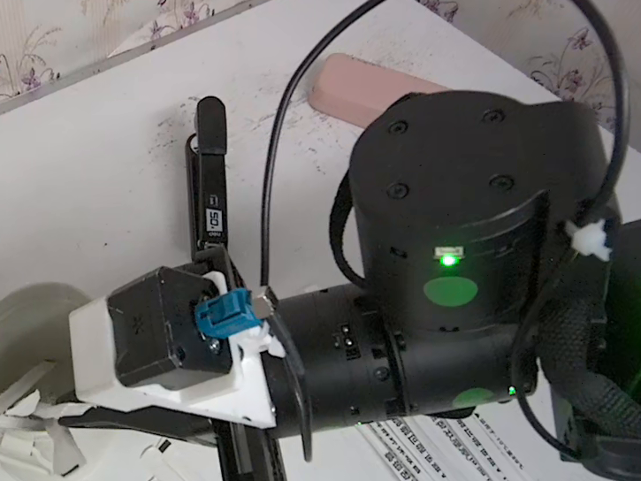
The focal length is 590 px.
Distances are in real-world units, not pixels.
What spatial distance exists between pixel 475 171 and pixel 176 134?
0.45 m

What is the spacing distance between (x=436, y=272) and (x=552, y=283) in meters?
0.04

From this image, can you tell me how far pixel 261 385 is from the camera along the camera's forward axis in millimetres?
254

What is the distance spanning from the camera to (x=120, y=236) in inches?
20.57

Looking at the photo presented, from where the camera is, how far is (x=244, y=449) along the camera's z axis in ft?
0.86

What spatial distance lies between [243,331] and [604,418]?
12.4 cm

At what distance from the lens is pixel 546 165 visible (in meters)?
0.22

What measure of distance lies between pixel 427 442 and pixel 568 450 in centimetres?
24.3

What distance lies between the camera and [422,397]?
268mm

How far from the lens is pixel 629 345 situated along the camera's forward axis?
0.26 metres

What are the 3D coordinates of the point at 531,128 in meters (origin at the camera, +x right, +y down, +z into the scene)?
(0.062, -0.034, 0.229)

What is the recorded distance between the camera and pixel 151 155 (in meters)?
0.59

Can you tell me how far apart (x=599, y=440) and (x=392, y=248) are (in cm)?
9.9

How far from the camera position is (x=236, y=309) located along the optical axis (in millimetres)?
230

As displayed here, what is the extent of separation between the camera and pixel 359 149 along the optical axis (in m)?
0.23

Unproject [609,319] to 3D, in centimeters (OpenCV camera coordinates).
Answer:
(9.8, 2.8, 26.9)

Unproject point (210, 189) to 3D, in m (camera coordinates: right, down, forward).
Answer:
(-0.098, -0.042, 0.529)

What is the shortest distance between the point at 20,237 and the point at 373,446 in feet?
1.10
